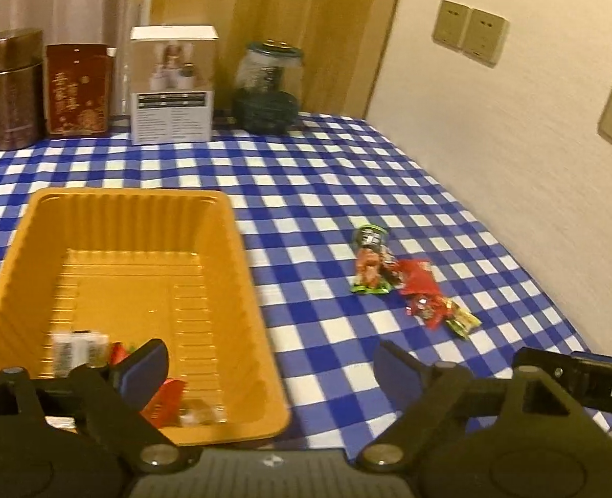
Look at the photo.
Relative to the camera, the spot at pixel (384, 195) is deeper than the spot at pixel (571, 111) by 182 mm.
From where the picture was taken, the spot at pixel (380, 62) is about 804 mm away.
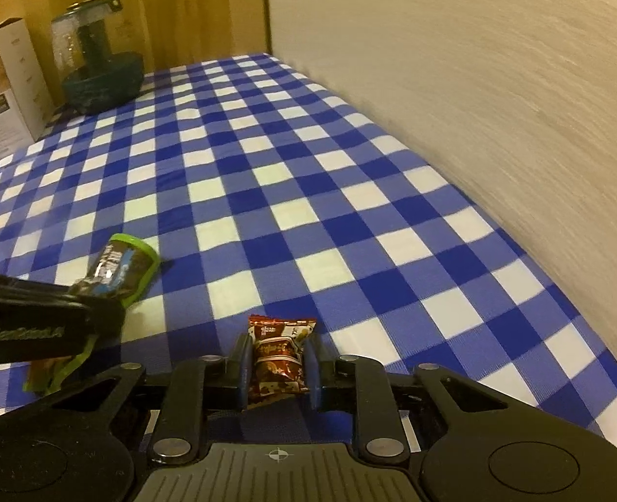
From where the picture was taken, the spot at pixel (390, 83) is about 319 mm away.
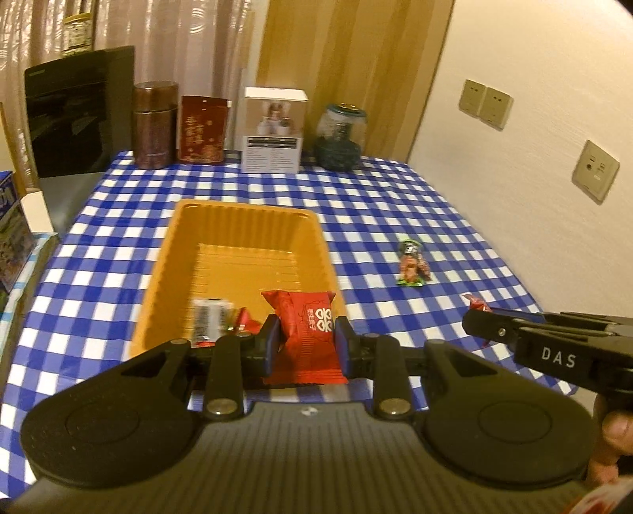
From where the picture was taken, the spot at pixel (328, 32) is about 592 mm away.
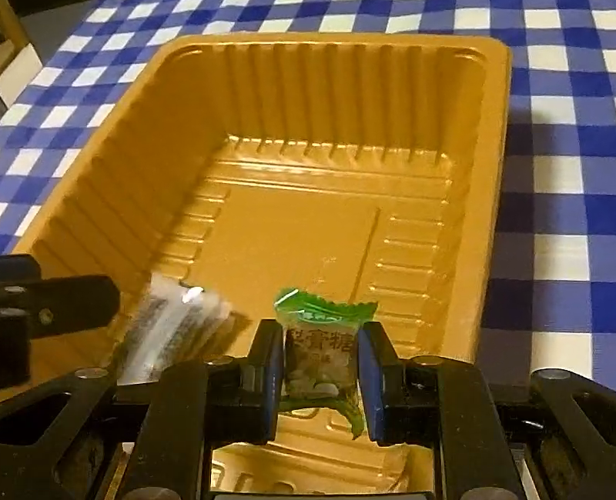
From where the picture was taken, the spot at pixel (556, 245) is about 270 mm away.
